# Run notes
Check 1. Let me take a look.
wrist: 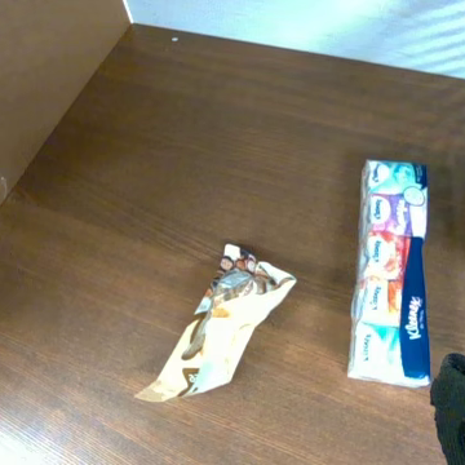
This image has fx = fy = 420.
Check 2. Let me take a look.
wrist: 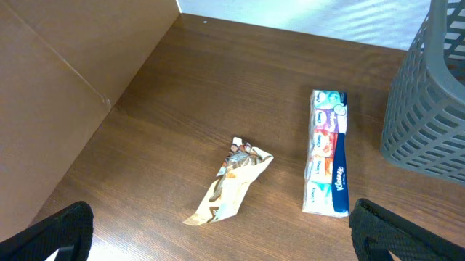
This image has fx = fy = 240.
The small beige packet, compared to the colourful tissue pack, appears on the left side in the image.
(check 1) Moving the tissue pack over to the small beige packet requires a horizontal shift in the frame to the left.
